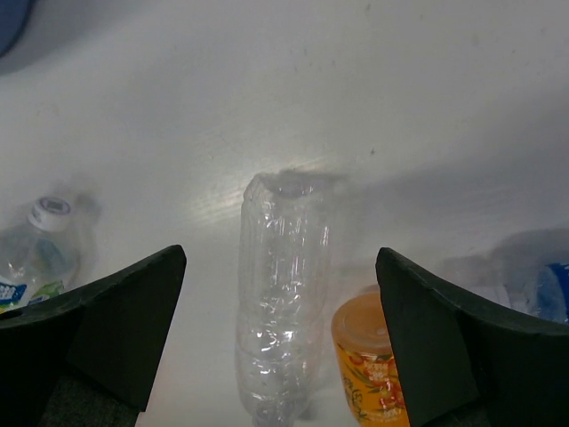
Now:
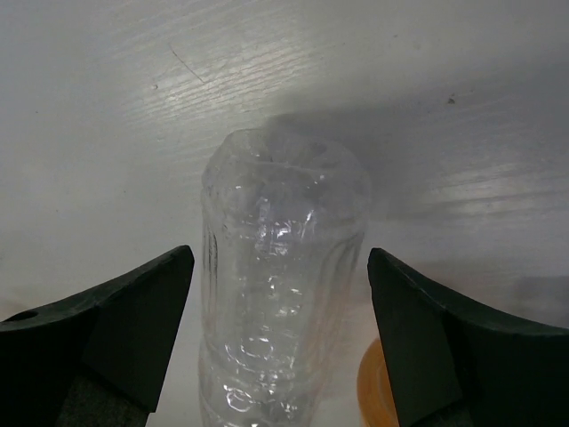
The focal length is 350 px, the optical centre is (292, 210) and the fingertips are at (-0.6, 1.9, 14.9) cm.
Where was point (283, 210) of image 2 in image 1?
[293, 216]
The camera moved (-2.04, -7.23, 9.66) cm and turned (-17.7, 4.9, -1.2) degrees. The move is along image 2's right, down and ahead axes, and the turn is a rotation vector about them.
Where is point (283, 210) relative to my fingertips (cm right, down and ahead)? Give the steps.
Same point in image 1: (293, 216)
Lens distortion: small
With the camera's turn undone = (293, 216) rotated by (17.7, -4.9, 1.2) degrees = (263, 104)
Shift in y = 104 - 210 = -106 px
Pixels from centre = 104 - 210 = -106 px
Depth = (focal length * move down - pixels from centre * move ahead) / shift = (350 * (-7.23) - (-106) * 9.66) / (-106) = (-2530.5 - (-1023.96)) / (-106) = -1506.54 / (-106) = 14.2 cm
Right of the camera = (x - centre x) * depth / focal length = (283 - 292) * 14.2 / 350 = -0.4 cm
Down from the camera = (y - centre y) * depth / focal length = (210 - 210) * 14.2 / 350 = 0.0 cm
Offset = (right, down, depth) - fingertips = (-0.4, 0.0, 14.2) - (-0.6, 1.9, 14.9) = (0.2, -1.9, -0.7) cm
Would closing now pinch that exact spot? maybe
